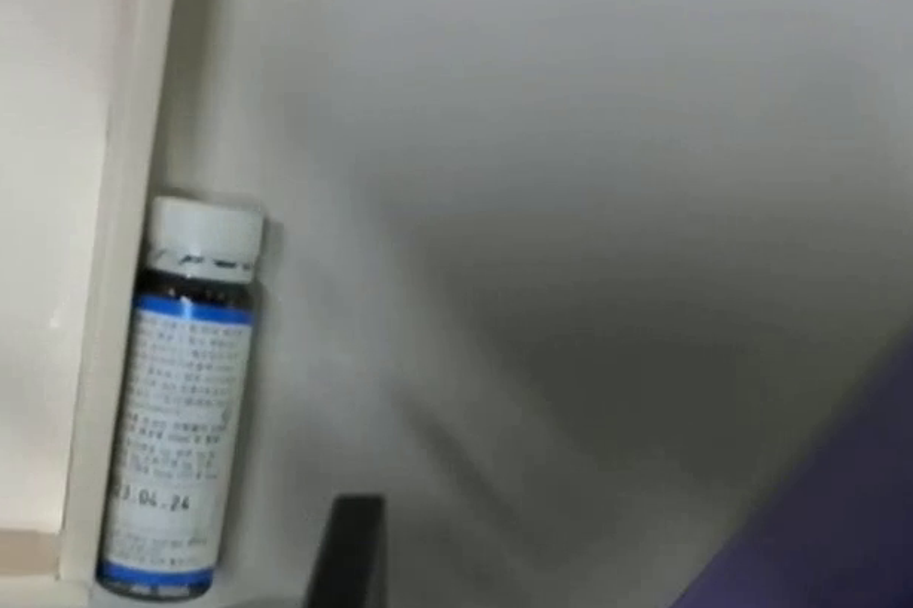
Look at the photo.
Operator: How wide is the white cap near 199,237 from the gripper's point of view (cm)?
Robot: 1.5 centimetres
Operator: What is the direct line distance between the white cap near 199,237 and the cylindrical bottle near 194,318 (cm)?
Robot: 1.6 centimetres
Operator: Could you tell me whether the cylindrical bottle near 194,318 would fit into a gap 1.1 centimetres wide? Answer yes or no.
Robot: No
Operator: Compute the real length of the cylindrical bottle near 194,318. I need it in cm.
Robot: 8.3 centimetres
